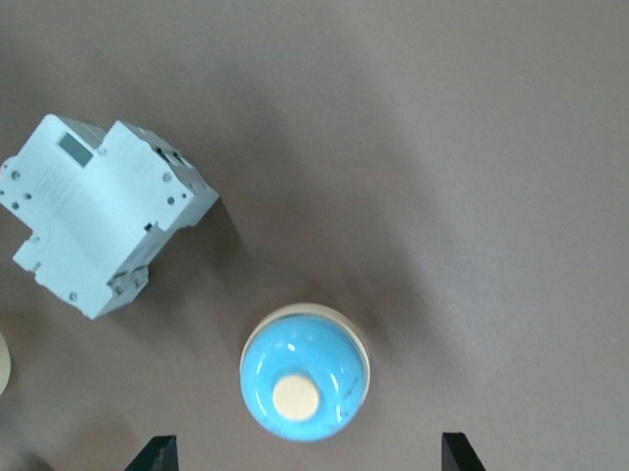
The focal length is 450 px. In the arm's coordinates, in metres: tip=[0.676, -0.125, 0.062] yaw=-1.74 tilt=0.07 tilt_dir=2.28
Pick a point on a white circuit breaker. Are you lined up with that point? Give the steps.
White circuit breaker: pixel (101, 196)
Where the gripper would land: (315, 407)
Gap right in the picture ≈ -0.087 m
Gap up in the picture ≈ 0.091 m
Picture right, in the arm's axes = (cos(yaw), sin(yaw)) = (cos(-1.74), sin(-1.74)) = (-0.168, -0.986)
Picture up, in the arm's axes = (-sin(yaw), cos(yaw)) = (0.986, -0.168)
Move = gap right * picture right + gap up * picture up = -0.087 * (-0.168, -0.986) + 0.091 * (0.986, -0.168) = (0.104, 0.070) m
Goal = tip + move = (0.676, -0.125) + (0.104, 0.070) = (0.780, -0.055) m
Distance to move = sqrt(0.104^2 + 0.070^2) = 0.125 m
Lined up (within 0.02 m)? 0.125 >= 0.02, so no
